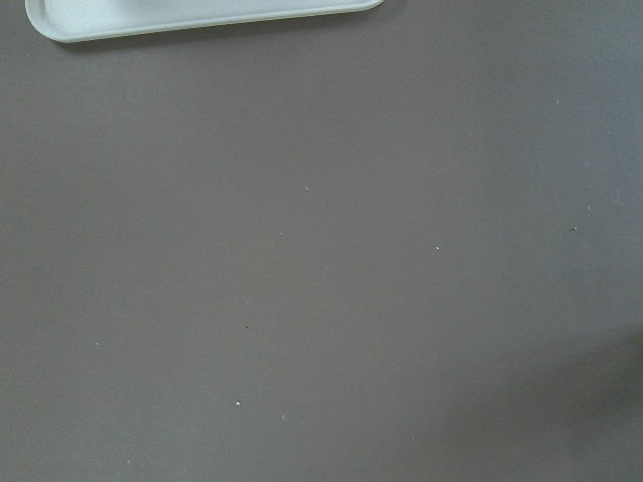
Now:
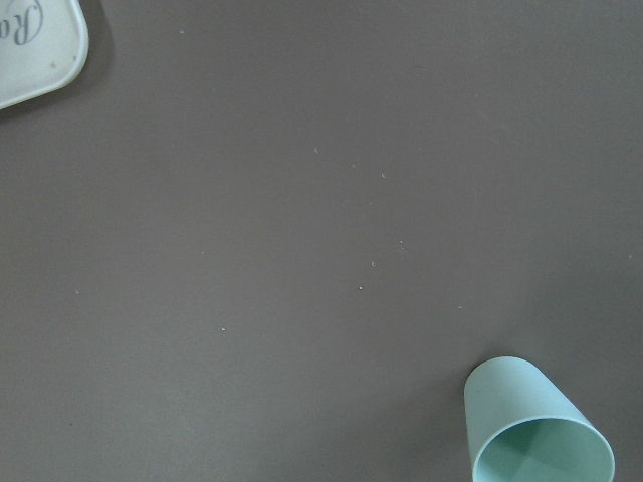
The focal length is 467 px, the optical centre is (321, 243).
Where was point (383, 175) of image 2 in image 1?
[600, 141]
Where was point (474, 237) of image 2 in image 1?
out of view
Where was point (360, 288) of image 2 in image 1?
[565, 237]
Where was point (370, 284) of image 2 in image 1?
[575, 234]
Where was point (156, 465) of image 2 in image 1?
[319, 396]
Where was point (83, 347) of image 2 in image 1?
[288, 254]
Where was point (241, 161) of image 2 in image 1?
[484, 109]
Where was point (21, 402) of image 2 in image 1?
[199, 303]
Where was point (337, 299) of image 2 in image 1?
[543, 243]
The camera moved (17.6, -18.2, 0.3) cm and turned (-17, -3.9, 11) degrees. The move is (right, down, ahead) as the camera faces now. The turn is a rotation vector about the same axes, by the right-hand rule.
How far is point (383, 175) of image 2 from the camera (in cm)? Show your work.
Match in image 1: (600, 141)
Lens distortion: small
Corrected for the turn = (600, 141) rotated by (17, 3.9, -11) degrees = (645, -97)
Parallax in y = -97 - 175 = -272 px
Pixels from centre = -97 - 243 = -340 px
Depth = (focal length × move down - pixels from centre × move ahead) / parallax = (467 × (-18.2) - (-340) × 0.3) / (-272) = (-8499.4 - (-102)) / (-272) = -8397.4 / (-272) = 30.9 cm
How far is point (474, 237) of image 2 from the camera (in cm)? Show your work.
Match in image 1: out of view, so can't triangulate
Depth by eye ≈ 31.4 cm
